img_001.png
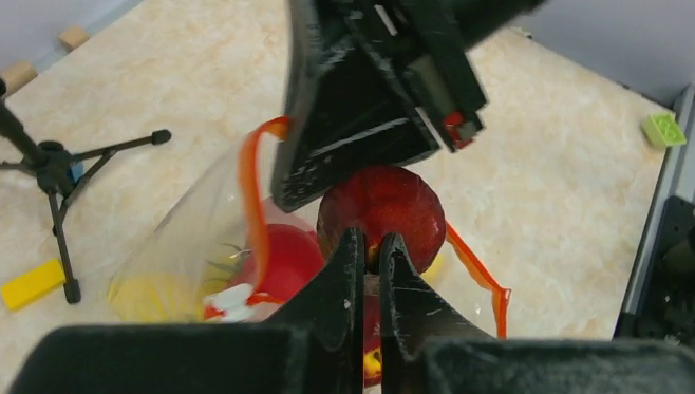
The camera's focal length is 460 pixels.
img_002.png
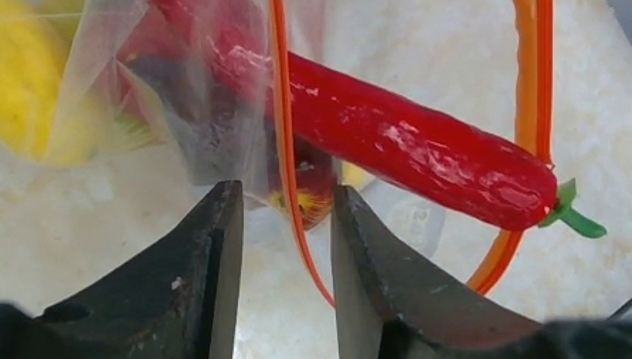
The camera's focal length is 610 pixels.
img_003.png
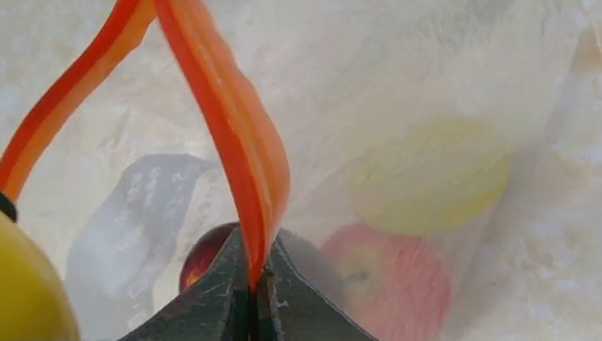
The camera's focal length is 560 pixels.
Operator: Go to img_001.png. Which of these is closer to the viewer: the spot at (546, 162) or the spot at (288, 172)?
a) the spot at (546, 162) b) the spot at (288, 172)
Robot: b)
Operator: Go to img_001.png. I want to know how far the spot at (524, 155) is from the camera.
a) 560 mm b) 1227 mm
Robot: a)
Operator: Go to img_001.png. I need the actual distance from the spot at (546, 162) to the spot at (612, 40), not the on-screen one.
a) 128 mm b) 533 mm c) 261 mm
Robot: c)
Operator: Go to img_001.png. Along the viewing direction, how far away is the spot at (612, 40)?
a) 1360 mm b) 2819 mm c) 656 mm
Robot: c)
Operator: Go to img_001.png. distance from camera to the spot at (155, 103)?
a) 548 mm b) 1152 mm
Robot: a)
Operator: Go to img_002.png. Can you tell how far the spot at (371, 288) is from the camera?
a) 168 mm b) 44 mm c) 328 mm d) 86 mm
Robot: d)
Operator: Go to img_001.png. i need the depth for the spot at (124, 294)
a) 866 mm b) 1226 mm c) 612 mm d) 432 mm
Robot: d)
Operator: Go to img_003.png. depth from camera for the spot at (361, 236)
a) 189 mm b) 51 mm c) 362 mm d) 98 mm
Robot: c)
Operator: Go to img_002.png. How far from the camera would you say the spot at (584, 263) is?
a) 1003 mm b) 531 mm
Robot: b)
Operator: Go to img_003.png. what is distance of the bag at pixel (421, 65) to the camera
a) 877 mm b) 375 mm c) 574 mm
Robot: b)
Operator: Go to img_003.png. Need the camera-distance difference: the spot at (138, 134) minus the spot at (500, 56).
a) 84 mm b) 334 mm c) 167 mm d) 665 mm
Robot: a)
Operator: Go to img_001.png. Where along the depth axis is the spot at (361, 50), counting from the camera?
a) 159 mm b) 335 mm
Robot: a)
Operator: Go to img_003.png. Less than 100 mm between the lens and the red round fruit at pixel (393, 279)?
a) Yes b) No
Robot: b)
